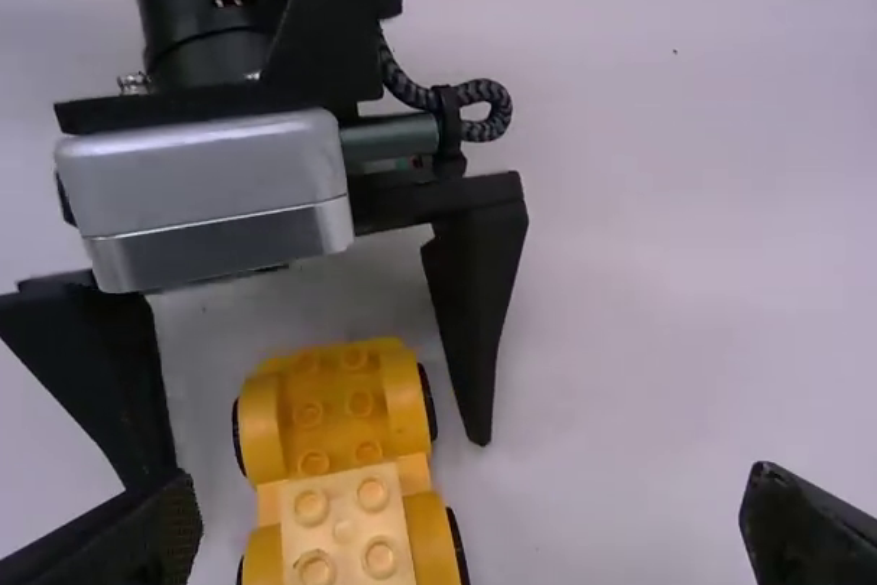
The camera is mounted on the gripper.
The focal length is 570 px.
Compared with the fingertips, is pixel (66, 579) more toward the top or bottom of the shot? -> Bottom.
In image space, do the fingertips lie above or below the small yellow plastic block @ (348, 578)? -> Above.
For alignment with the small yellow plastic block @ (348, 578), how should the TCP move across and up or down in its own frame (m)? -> 0.029 m to the left and 0.050 m down.
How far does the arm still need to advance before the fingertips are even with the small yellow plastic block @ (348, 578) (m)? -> 0.022 m.
